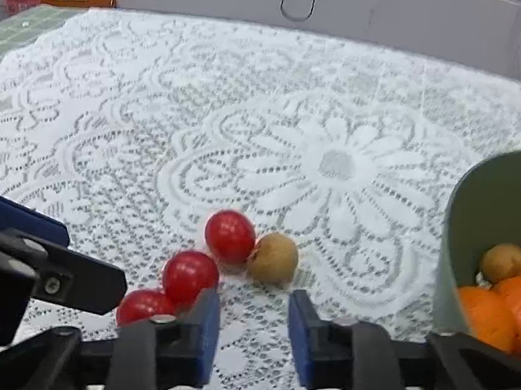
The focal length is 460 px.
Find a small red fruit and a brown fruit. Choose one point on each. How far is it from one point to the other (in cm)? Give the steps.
Small red fruit: pixel (145, 303), depth: about 21.1 cm
Brown fruit: pixel (274, 259), depth: about 24.2 cm
Gap across the image: about 6.5 cm
Depth gap = 24.2 - 21.1 = 3.1 cm
Total distance = sqrt(gap across the image^2 + depth gap^2) = sqrt(6.5^2 + 3.1^2) = 7.2 cm
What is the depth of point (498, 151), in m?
0.368
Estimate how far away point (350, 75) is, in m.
0.469
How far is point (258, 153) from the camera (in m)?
0.350
